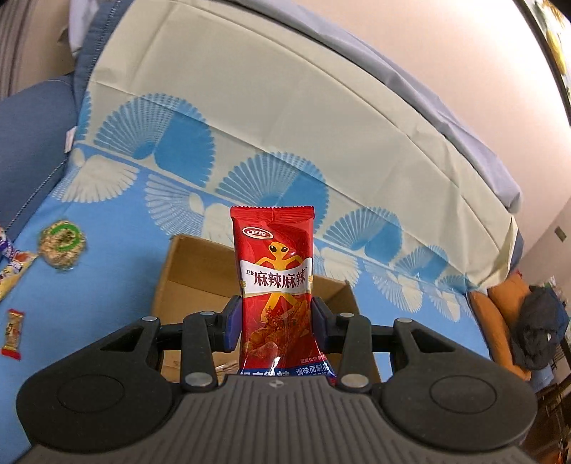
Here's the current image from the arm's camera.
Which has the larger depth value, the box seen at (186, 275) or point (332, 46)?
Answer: Point (332, 46).
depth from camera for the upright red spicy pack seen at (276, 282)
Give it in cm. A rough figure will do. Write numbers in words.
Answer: Sixteen centimetres.
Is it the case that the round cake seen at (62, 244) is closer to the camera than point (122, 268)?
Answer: Yes.
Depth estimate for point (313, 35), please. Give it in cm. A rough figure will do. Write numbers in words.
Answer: Forty-five centimetres.
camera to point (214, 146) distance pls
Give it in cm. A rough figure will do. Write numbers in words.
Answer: Fifty-three centimetres.
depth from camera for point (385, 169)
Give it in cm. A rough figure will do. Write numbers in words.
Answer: Sixty-four centimetres.
